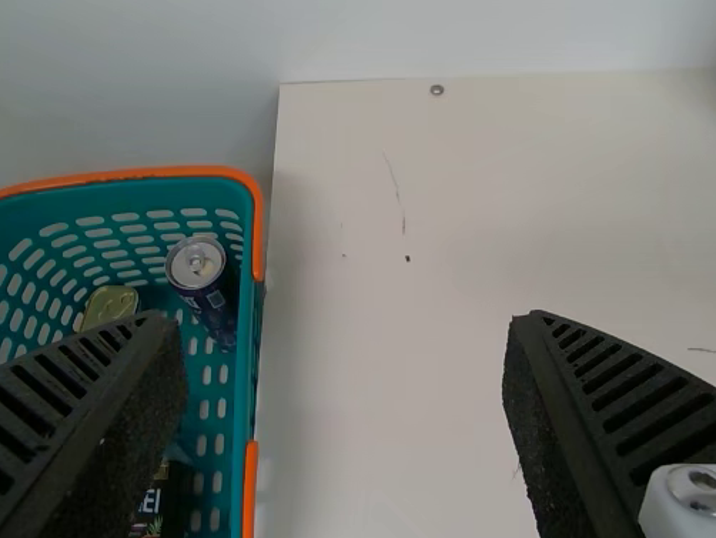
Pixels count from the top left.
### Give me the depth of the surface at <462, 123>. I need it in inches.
Roughly 22.4 inches.

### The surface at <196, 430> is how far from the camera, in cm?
Depth: 58.1 centimetres.

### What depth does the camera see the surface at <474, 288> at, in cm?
I'd estimate 48.2 centimetres.

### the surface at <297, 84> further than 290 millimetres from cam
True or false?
True

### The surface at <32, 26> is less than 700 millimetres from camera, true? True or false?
True

